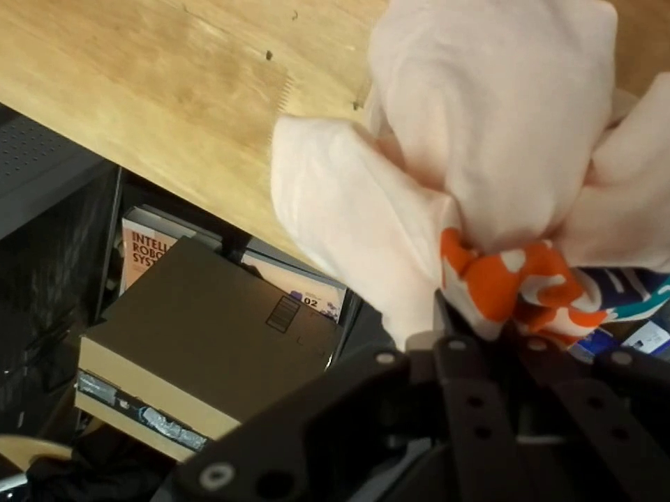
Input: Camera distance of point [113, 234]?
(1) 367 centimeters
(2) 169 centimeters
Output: (2)
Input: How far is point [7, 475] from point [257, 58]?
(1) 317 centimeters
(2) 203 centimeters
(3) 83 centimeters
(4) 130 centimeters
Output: (2)
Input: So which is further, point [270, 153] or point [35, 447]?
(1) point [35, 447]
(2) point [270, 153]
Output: (1)
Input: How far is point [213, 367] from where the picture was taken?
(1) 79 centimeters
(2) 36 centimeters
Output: (1)
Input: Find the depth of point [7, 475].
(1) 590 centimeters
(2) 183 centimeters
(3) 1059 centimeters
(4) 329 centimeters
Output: (2)
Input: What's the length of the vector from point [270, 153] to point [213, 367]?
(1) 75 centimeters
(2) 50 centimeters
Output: (2)
